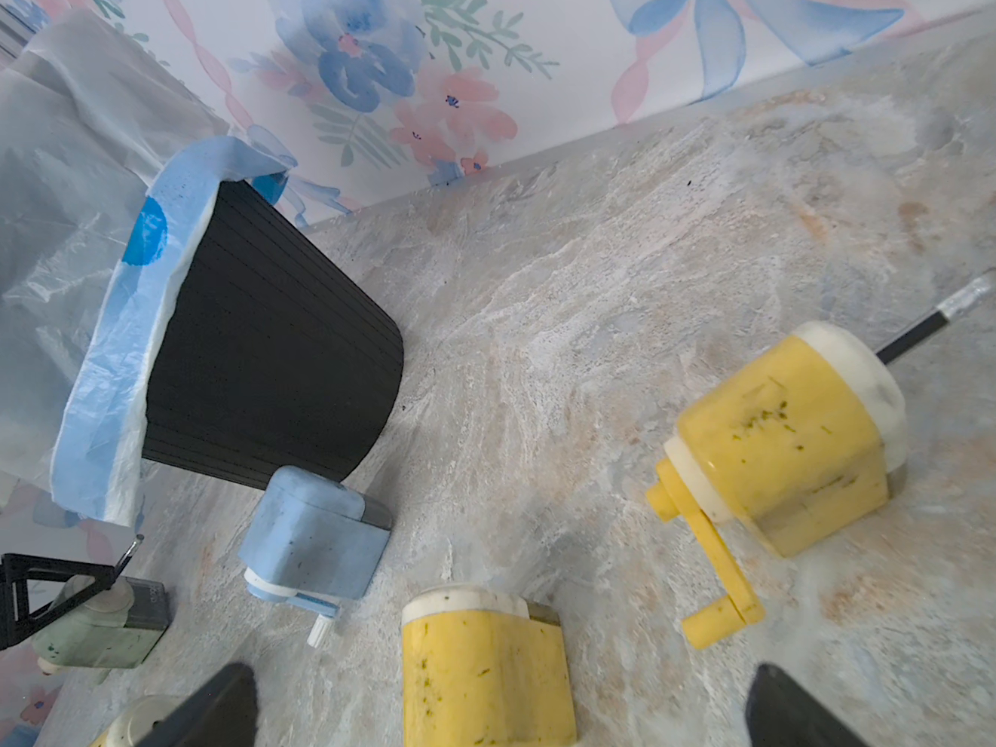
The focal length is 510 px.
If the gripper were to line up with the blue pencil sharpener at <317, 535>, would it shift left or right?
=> left
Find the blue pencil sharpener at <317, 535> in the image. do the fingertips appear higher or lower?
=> lower
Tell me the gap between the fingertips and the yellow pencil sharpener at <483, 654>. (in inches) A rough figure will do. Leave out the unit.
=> 5
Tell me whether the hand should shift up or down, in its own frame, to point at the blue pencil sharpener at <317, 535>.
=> down
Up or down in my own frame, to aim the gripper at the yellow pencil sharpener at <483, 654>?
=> down
